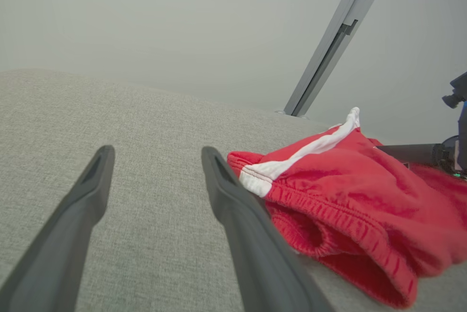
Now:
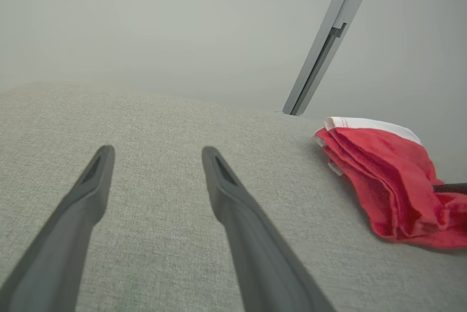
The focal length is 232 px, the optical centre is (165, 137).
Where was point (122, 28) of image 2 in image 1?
[117, 14]
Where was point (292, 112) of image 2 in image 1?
[293, 112]
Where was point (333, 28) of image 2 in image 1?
[343, 24]
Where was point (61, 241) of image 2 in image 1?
on the gripper
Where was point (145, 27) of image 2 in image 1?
[142, 14]
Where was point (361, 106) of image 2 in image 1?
[366, 109]
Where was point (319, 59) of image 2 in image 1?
[325, 57]
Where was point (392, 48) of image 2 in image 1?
[403, 49]
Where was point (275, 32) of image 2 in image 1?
[282, 26]
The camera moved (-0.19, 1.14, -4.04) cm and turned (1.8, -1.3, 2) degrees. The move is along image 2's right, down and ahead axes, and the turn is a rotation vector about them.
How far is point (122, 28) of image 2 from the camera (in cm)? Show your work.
Match in image 1: (117, 14)
Lens distortion: small
Corrected for the turn = (117, 14) rotated by (-1.8, 1.3, -2) degrees = (119, 25)
Shift in x = 119 − 122 = -3 px, too small to triangulate
Depth ≈ 64.6 cm
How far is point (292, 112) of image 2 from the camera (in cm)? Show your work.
Match in image 1: (293, 112)
Lens distortion: small
Corrected for the turn = (293, 112) rotated by (-1.8, 1.3, -2) degrees = (299, 114)
Shift in x = 299 − 292 = 7 px, too small to triangulate
Depth ≈ 72.0 cm
